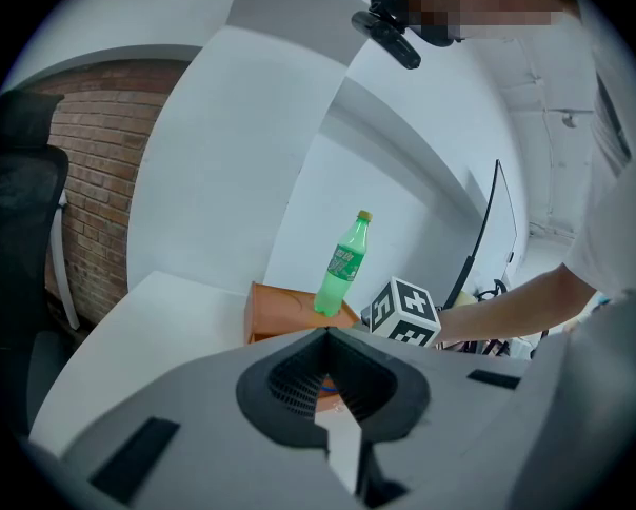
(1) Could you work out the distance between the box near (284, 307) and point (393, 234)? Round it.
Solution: 66 cm
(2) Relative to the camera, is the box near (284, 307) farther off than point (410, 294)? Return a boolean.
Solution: true
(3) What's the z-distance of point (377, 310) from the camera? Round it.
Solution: 19 cm
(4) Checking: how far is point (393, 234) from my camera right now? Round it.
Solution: 75 cm
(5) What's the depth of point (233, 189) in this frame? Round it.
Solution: 33 cm
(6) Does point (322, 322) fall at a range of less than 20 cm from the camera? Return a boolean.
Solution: false
